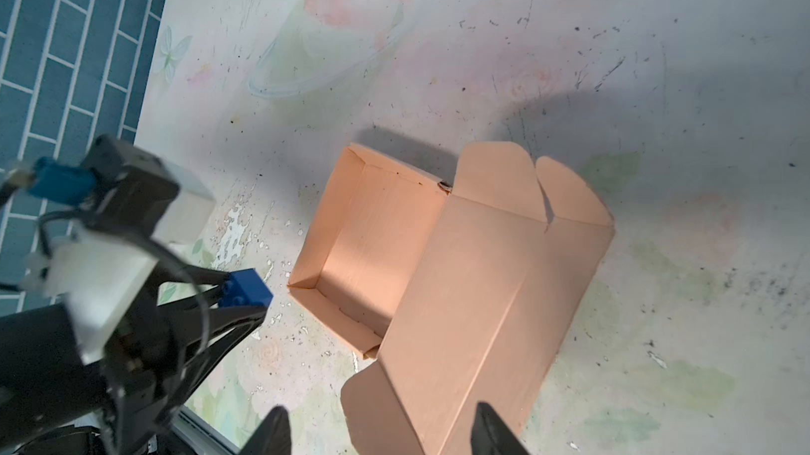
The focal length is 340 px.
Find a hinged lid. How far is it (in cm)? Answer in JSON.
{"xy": [484, 289], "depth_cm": 19.2}
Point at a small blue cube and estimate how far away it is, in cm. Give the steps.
Position in the image: (246, 286)
Edge pixels: (222, 287), (268, 288)
Size in the image = √((268 − 222)² + (288 − 287)²) = 46 px
True size ≈ 3.3 cm
Depth = focal length × true size / size in the image = 340 × 3.3 / 46 = 24.4 cm
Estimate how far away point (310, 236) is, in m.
0.33
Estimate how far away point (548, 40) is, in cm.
28.3
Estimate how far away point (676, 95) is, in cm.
23.5
